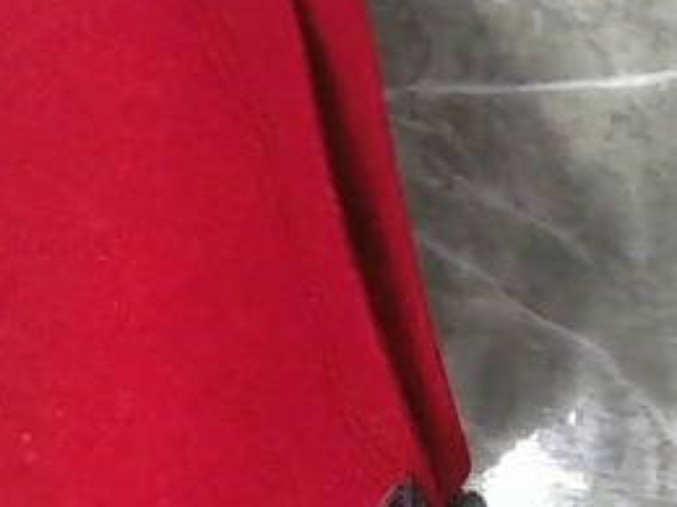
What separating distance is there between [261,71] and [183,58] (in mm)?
17

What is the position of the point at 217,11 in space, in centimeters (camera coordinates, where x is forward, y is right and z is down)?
(20.5, -2.2, -4.5)

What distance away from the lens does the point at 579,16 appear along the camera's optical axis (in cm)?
18.9

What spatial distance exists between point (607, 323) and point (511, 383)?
2.4cm

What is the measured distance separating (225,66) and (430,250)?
0.053 m

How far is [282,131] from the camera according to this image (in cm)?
20.4

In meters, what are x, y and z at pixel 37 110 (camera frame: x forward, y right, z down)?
(0.224, -0.060, -0.028)

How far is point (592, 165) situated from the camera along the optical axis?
19.2 cm

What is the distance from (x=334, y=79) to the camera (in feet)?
0.647

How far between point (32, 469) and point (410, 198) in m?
0.112

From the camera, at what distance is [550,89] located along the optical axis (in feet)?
0.634

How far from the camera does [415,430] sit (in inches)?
7.90

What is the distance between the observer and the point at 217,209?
0.214 m

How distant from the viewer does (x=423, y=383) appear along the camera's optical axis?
200 mm

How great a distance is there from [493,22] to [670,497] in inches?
3.92

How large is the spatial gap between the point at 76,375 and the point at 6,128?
0.178 feet

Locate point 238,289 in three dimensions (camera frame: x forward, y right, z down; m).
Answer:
(0.215, -0.020, 0.008)

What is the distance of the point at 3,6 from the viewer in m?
0.221
